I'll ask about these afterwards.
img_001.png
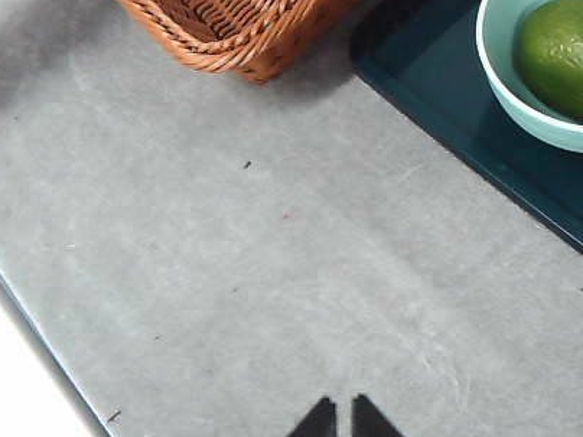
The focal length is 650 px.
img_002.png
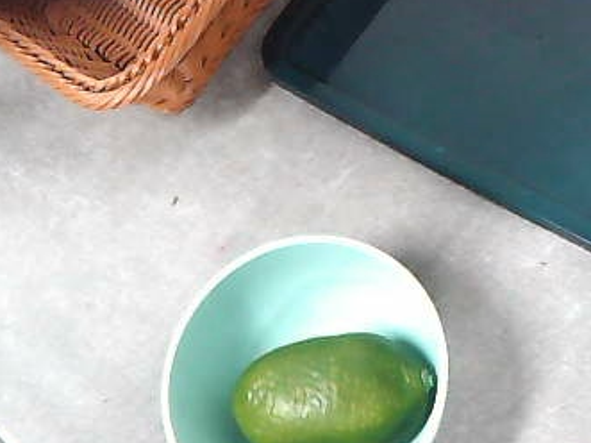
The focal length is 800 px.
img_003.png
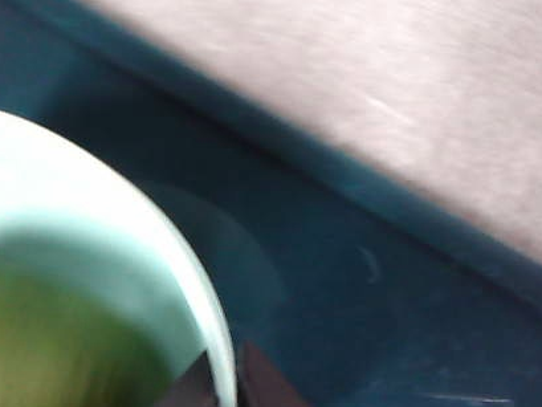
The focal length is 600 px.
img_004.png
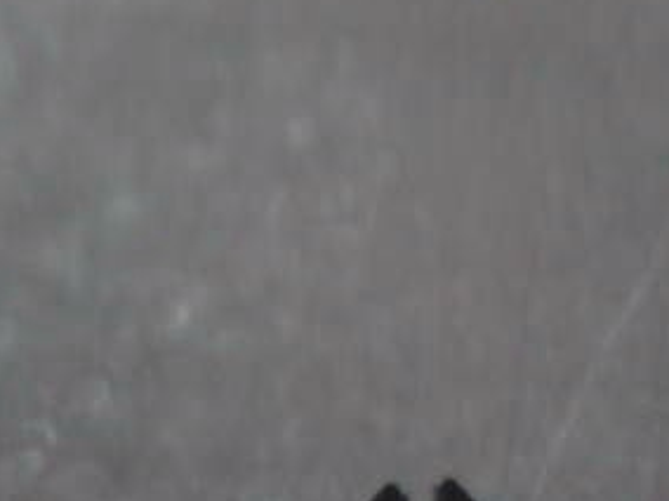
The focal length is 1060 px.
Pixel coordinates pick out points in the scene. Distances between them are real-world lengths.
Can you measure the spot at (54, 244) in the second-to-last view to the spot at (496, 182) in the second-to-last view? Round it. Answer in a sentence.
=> The spot at (496, 182) in the second-to-last view lies at a distance from the spot at (54, 244) in the second-to-last view of about 5 inches.
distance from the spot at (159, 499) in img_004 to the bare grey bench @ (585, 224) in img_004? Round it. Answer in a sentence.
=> Going straight from the spot at (159, 499) in img_004 to the bare grey bench @ (585, 224) in img_004 covers 7 inches.
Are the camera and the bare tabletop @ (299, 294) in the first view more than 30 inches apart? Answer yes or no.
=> No
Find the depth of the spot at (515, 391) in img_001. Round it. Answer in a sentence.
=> The depth of the spot at (515, 391) in img_001 is 12 inches.
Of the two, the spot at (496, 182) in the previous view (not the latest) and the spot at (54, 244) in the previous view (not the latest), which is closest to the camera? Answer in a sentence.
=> Between the spot at (496, 182) in the previous view (not the latest) and the spot at (54, 244) in the previous view (not the latest), the one that comes first in depth is the spot at (54, 244) in the previous view (not the latest).
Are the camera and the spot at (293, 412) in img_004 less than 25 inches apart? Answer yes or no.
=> Yes
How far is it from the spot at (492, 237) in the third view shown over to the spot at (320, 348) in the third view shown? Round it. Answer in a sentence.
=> The distance from the spot at (492, 237) in the third view shown to the spot at (320, 348) in the third view shown is 2 inches.
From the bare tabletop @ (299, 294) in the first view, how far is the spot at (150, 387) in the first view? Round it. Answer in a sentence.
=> Going straight from the bare tabletop @ (299, 294) in the first view to the spot at (150, 387) in the first view covers 4 inches.
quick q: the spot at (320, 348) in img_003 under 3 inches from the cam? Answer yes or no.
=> No
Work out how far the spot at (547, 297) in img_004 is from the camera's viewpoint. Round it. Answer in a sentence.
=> The spot at (547, 297) in img_004 lies at roughly 13 inches from the camera.
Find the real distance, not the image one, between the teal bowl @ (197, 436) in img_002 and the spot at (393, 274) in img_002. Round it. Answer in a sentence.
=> Taking depth into account, the teal bowl @ (197, 436) in img_002 and the spot at (393, 274) in img_002 are 4 inches apart.
